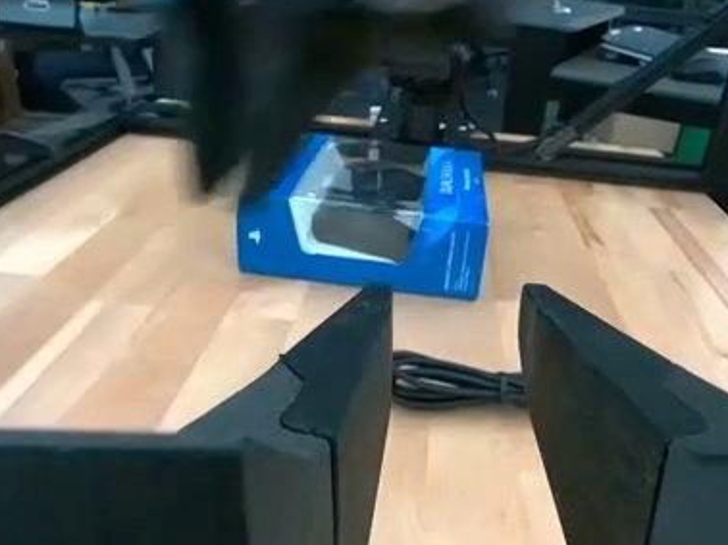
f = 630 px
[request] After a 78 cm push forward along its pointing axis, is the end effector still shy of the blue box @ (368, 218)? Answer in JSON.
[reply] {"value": false}
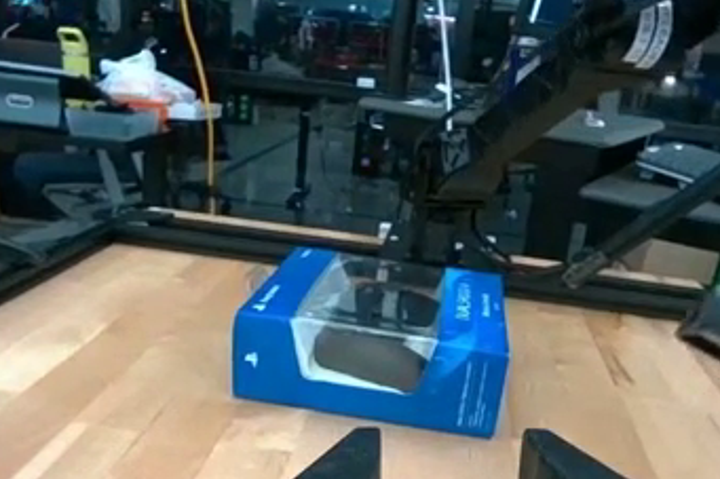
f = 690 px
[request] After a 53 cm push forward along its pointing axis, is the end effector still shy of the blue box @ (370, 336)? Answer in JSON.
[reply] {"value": false}
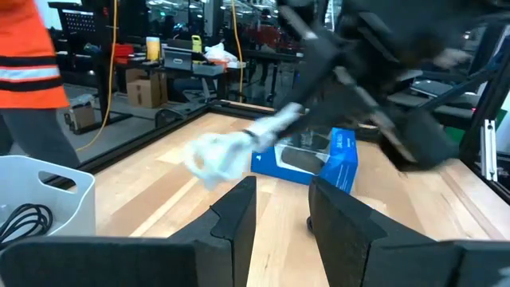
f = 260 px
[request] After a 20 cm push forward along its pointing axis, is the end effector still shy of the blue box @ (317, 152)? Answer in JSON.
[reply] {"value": true}
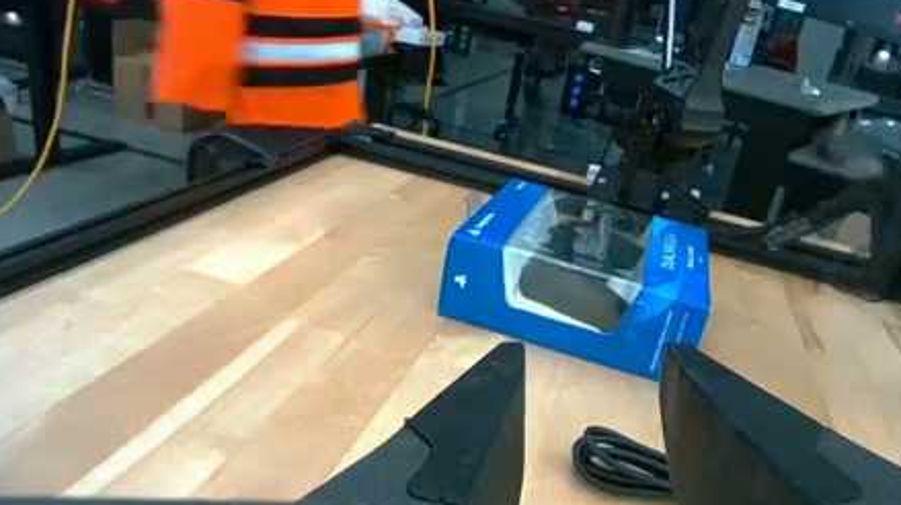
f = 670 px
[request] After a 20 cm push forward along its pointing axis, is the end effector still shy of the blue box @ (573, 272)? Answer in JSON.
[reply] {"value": true}
